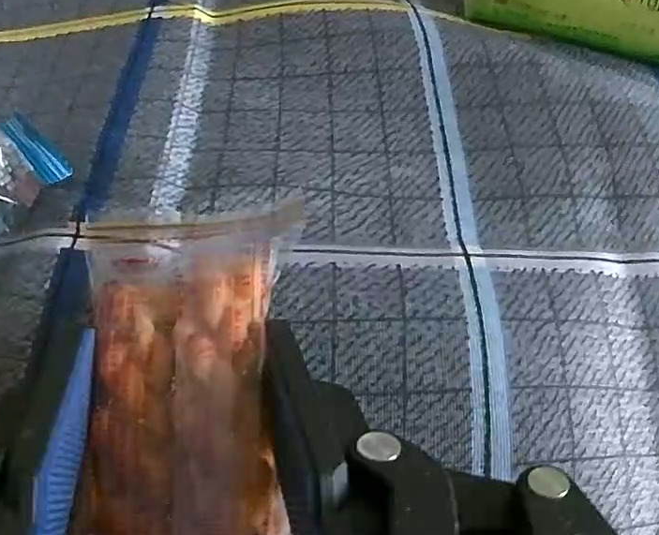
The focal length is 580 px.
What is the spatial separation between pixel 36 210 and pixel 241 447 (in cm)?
9.7

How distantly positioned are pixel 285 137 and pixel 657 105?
0.141 m

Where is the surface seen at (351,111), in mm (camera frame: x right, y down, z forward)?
(8, -48, 177)

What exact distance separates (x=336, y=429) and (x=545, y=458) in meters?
0.061

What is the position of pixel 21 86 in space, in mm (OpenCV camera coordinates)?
(-113, -66, 184)

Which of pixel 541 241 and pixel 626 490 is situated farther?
pixel 541 241

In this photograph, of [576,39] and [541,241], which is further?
[576,39]

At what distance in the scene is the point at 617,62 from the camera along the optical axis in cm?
19.6

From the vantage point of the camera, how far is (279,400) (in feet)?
0.330

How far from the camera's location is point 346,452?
0.283 ft

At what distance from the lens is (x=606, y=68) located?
0.635 ft

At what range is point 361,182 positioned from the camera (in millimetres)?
162

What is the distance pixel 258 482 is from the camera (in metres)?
0.105

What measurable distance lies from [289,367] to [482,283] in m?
0.062

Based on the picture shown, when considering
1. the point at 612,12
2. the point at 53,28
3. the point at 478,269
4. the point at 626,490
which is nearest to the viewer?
the point at 626,490

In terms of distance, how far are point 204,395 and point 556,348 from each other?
0.085 m

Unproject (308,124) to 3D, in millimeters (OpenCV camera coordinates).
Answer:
(-6, -44, 174)

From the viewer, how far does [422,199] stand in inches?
6.27

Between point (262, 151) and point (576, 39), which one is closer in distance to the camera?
point (262, 151)

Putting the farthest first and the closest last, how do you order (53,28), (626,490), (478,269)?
(53,28), (478,269), (626,490)

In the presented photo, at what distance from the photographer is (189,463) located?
104mm

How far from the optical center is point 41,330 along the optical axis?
132 mm

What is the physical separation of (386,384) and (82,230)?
9.1 centimetres
